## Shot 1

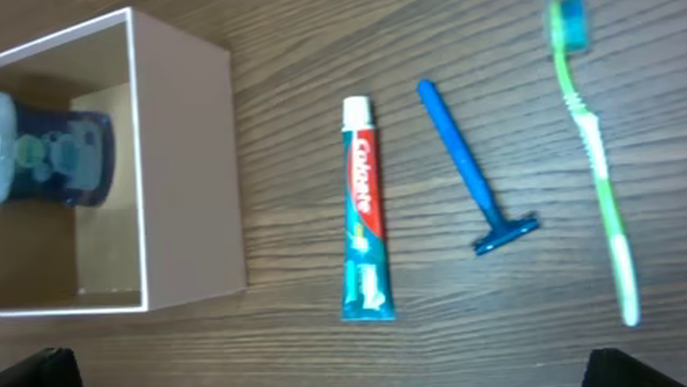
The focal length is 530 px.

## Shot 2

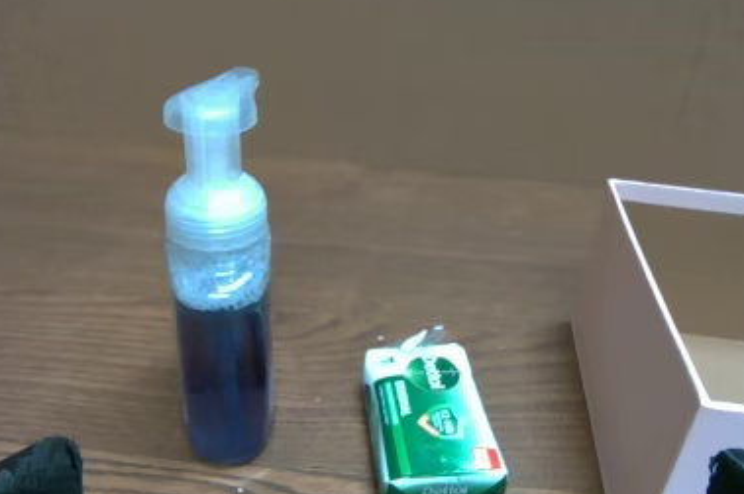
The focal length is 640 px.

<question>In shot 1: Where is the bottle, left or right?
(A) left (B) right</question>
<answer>A</answer>
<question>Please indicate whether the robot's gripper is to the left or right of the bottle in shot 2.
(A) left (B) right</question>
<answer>B</answer>
